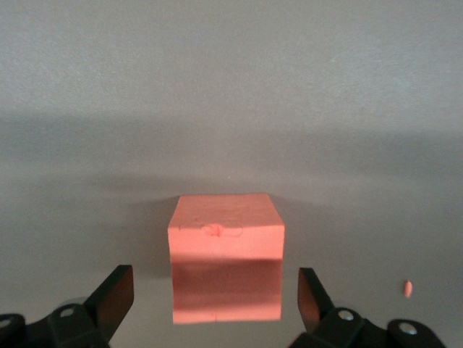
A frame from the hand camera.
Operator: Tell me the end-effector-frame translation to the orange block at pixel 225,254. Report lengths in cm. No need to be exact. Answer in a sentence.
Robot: The three-part move needed to put the fingertips on the orange block at pixel 225,254 is 1 centimeter to the right, 2 centimeters up and 1 centimeter back.
